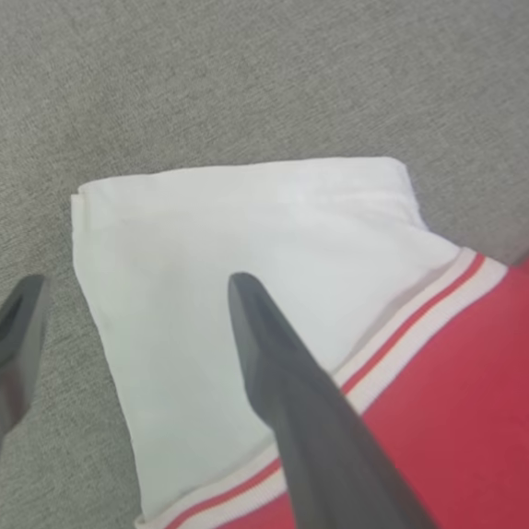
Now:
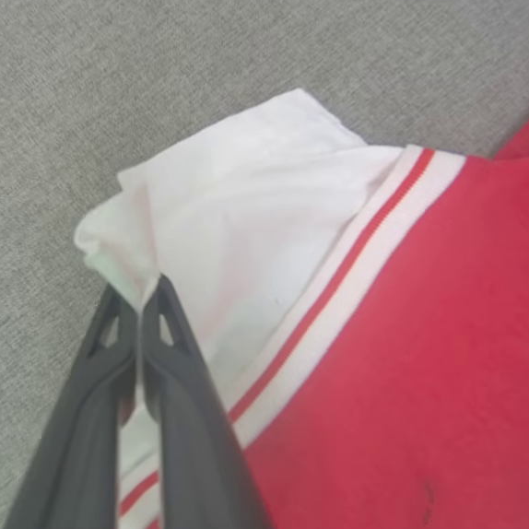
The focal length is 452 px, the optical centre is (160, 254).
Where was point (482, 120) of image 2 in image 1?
[513, 230]
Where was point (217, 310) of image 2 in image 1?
hidden
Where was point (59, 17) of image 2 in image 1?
[156, 60]
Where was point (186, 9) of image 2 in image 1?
[275, 79]
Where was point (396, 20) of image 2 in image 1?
[454, 129]
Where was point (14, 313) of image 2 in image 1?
[75, 333]
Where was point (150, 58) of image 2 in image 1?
[237, 117]
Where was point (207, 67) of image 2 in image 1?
[288, 136]
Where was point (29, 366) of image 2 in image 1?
[83, 386]
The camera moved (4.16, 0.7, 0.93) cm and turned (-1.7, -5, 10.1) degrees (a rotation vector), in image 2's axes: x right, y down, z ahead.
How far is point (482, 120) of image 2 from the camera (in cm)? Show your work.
Match in image 1: (513, 230)
Lens distortion: too large to triangulate
Depth by eye: about 16.4 cm
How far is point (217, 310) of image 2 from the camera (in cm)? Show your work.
Match in image 1: hidden, so can't triangulate
Depth by eye: about 15.7 cm
